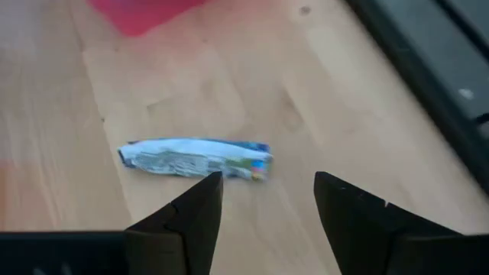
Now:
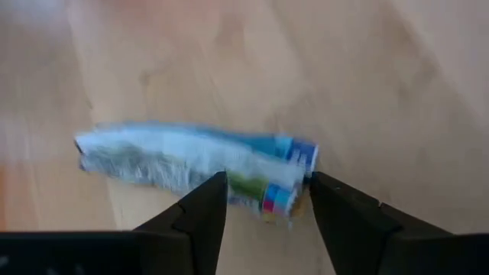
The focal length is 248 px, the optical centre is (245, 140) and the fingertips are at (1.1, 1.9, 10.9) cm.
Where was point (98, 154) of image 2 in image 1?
[141, 157]
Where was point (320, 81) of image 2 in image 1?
[253, 116]
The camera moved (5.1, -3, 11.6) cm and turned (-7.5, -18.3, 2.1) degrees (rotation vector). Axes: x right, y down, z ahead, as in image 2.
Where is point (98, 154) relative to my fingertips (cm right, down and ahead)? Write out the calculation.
Same point in image 1: (141, 157)
Lens distortion: small
Without the rotation = (141, 157) rotated by (7.5, 18.3, -2.1) degrees = (226, 126)
Shift in x = 226 - 98 = 128 px
Pixels from centre = 226 - 245 = -19 px
Depth = (focal length · move right - pixels from centre · move ahead) / shift = (248 · 5.1 - (-19) · 11.6) / 128 = (1264.8 - (-220.4)) / 128 = 1485.2 / 128 = 11.6 cm
Right of the camera = (x - centre x) · depth / focal length = (98 - 245) · 11.6 / 248 = -6.9 cm
Down from the camera = (y - centre y) · depth / focal length = (154 - 140) · 11.6 / 248 = 0.7 cm
Offset = (right, down, depth) - fingertips = (-6.9, 0.7, 11.6) - (1.1, 1.9, 10.9) = (-8.0, -1.2, 0.7) cm
Between the fingers? no
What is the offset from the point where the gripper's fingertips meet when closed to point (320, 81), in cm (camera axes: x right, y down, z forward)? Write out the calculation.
Same point in image 1: (253, 116)
Lens distortion: small
Without the rotation = (253, 116) rotated by (7.5, 18.3, -2.1) degrees = (336, 78)
Shift in x = 336 - 320 = 16 px
Pixels from centre = 336 - 245 = 91 px
Depth = (focal length · move right - pixels from centre · move ahead) / shift = (248 · 5.1 - 91 · 11.6) / 16 = (1264.8 - 1055.6) / 16 = 209.2 / 16 = 13.1 cm
Right of the camera = (x - centre x) · depth / focal length = (320 - 245) · 13.1 / 248 = 4.0 cm
Down from the camera = (y - centre y) · depth / focal length = (81 - 140) · 13.1 / 248 = -3.1 cm
Offset = (right, down, depth) - fingertips = (4.0, -3.1, 13.1) - (1.1, 1.9, 10.9) = (2.9, -5.0, 2.2) cm
Between the fingers? no
